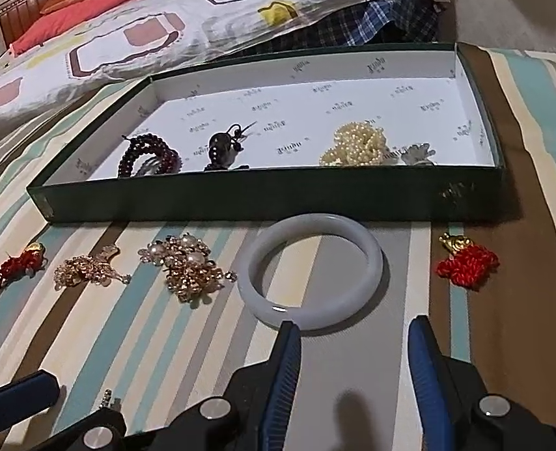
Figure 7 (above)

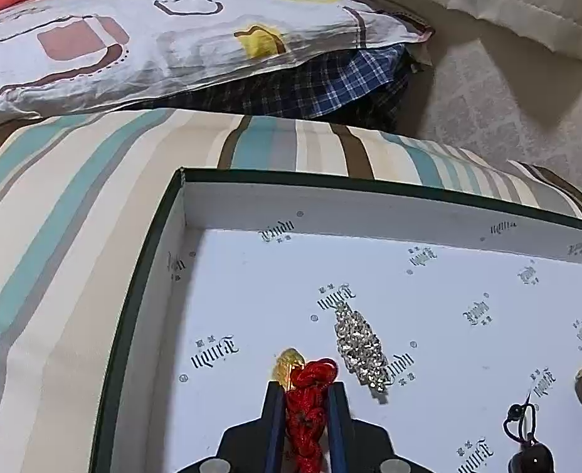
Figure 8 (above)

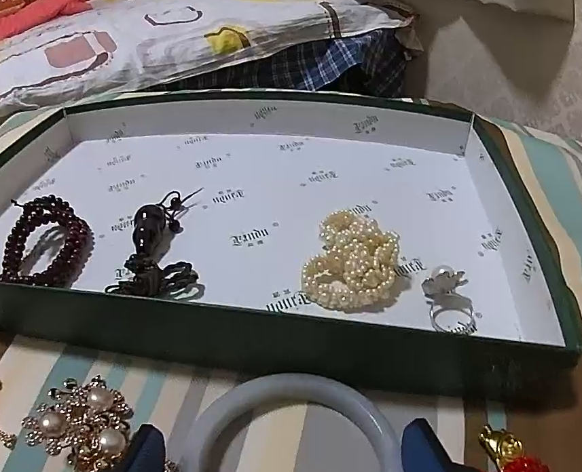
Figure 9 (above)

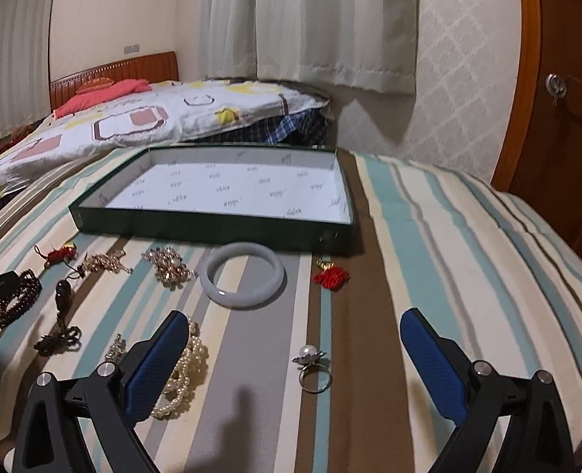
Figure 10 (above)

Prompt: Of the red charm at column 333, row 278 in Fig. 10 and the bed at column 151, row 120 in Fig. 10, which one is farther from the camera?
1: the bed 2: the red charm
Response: 1: the bed

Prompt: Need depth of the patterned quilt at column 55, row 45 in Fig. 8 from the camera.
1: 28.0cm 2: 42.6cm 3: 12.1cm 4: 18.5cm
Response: 2: 42.6cm

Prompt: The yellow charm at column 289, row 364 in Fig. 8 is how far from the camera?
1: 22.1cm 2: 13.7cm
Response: 2: 13.7cm

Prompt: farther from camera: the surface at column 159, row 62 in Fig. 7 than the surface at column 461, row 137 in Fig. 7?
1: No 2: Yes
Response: 2: Yes

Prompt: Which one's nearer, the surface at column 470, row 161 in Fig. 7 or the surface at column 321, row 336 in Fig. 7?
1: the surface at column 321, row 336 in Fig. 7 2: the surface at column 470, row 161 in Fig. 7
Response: 1: the surface at column 321, row 336 in Fig. 7

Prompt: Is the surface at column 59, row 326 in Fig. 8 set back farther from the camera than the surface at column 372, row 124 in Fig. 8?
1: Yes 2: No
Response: 2: No

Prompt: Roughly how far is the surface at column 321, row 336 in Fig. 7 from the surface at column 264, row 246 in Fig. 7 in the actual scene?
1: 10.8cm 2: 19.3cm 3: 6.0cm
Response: 3: 6.0cm

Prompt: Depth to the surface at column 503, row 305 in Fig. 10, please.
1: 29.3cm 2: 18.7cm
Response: 2: 18.7cm

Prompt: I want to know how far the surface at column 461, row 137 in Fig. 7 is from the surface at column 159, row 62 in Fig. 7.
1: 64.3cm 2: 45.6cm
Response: 1: 64.3cm

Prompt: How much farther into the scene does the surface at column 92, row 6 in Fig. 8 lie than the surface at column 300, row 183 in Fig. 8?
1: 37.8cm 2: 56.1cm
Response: 1: 37.8cm

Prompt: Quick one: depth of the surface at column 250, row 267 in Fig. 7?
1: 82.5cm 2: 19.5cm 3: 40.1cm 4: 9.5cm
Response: 2: 19.5cm

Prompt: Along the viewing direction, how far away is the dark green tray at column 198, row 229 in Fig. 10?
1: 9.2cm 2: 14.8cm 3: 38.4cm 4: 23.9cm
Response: 4: 23.9cm

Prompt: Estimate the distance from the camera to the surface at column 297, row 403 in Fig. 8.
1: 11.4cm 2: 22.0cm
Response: 1: 11.4cm

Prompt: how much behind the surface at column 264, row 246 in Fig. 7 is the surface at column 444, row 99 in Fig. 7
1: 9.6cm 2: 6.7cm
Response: 1: 9.6cm

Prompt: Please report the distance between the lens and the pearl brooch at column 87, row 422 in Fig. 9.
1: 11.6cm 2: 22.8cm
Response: 1: 11.6cm

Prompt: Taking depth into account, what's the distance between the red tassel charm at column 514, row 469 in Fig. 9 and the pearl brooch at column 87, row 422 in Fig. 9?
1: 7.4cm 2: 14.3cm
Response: 2: 14.3cm

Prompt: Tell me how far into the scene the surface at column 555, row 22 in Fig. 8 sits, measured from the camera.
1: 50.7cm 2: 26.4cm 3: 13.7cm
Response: 1: 50.7cm

